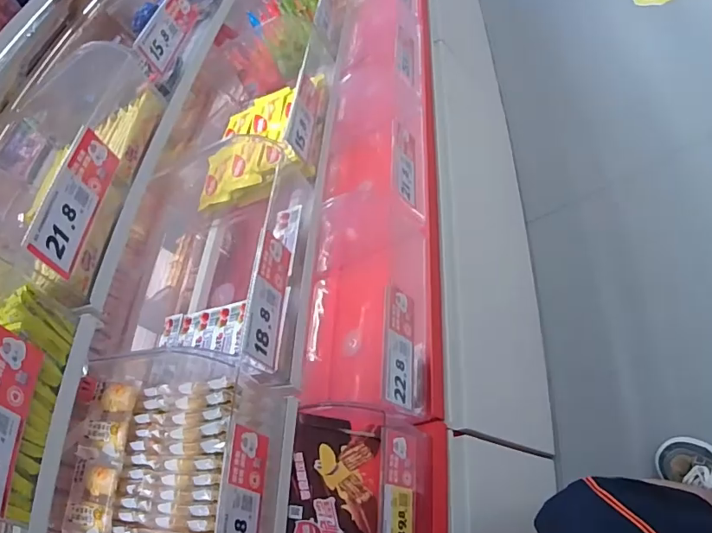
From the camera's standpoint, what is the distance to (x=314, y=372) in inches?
35.76

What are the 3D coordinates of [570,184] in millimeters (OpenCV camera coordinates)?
(484, -176, 1125)

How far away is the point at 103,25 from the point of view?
3.221 feet

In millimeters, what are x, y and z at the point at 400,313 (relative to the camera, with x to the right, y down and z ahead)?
(60, 64, 724)

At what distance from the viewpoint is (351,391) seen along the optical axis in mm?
873

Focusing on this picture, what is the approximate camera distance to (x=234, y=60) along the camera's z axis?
1053 millimetres

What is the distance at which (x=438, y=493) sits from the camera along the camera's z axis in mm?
646

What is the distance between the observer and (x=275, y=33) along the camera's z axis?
1023 millimetres

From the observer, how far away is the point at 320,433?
25.19 inches

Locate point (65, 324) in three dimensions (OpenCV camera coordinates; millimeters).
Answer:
(-298, 70, 487)

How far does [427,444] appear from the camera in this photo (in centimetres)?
66.7

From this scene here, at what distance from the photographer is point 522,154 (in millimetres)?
1264
